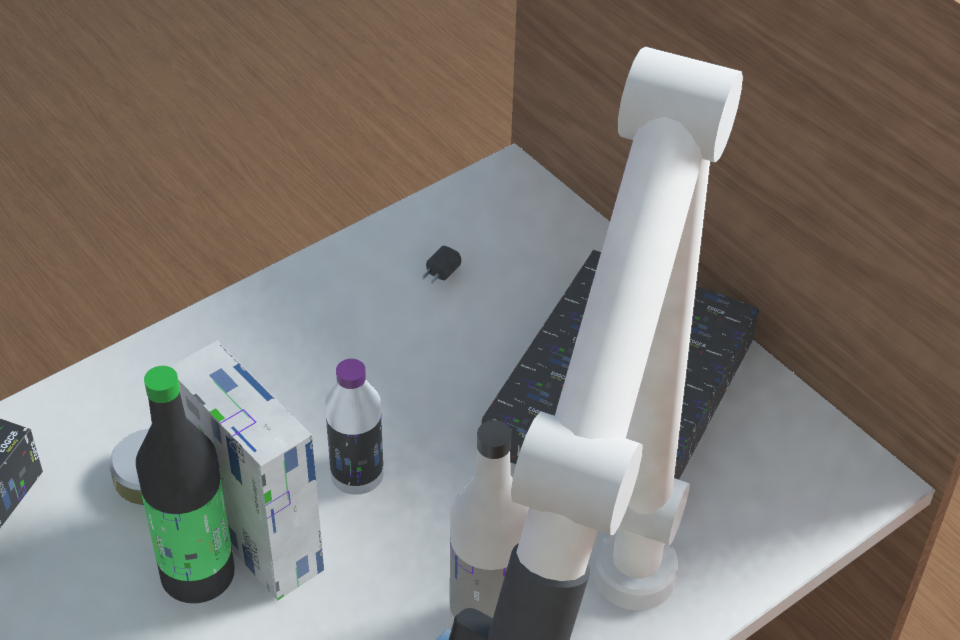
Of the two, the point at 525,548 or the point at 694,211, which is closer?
the point at 525,548

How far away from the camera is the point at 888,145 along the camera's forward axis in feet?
5.186

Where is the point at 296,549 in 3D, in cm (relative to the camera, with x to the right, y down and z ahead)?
(-18.2, 22.8, 161.0)

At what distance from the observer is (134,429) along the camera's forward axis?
1.796 meters

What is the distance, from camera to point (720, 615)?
5.383 ft

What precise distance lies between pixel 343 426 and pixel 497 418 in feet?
0.587

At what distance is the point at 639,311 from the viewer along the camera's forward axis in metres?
1.072

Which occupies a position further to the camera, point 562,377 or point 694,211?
point 562,377

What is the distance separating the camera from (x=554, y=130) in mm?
2058

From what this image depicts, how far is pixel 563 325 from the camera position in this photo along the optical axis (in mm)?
1838

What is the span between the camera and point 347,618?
1631 mm

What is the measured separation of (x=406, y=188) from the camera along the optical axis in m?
3.214

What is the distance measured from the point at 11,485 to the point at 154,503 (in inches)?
9.76

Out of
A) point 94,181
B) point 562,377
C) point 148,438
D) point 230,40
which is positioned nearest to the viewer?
point 148,438

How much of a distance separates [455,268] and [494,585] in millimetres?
550

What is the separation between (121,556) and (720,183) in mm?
770

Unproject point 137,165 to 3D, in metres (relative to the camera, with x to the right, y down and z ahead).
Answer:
(-0.686, -0.310, 3.248)

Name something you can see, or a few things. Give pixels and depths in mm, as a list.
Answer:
- bottle (354,430): 1661 mm
